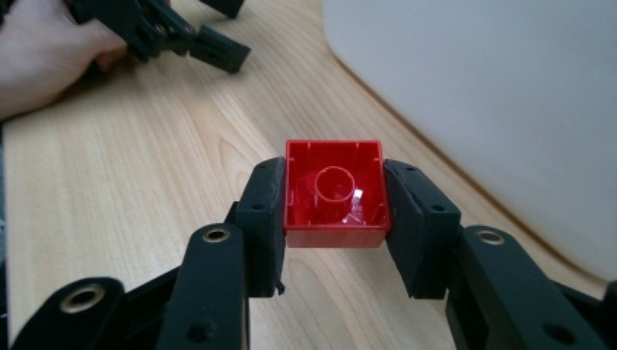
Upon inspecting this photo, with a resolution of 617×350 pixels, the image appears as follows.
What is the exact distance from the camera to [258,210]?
76 mm

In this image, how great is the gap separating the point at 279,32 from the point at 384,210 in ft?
0.754

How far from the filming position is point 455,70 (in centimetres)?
13.8

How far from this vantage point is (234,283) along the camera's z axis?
2.30 inches

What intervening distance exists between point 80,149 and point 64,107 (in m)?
0.056

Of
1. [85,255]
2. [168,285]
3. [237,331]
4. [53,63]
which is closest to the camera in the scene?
[237,331]

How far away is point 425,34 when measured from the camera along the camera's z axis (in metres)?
0.142

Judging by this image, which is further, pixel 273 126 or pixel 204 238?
pixel 273 126

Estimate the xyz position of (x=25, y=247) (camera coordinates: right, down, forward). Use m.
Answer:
(-0.167, 0.043, 0.185)

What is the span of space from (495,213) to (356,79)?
129 millimetres

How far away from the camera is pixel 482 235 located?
73 mm

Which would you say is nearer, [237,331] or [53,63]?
[237,331]

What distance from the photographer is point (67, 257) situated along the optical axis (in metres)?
0.179

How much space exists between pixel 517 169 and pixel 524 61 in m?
0.049

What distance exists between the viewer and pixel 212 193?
0.192 m

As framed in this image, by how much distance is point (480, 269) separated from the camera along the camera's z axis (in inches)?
2.47

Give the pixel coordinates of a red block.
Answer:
[336, 196]

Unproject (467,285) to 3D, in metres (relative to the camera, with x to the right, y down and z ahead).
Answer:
(0.035, 0.024, 0.069)
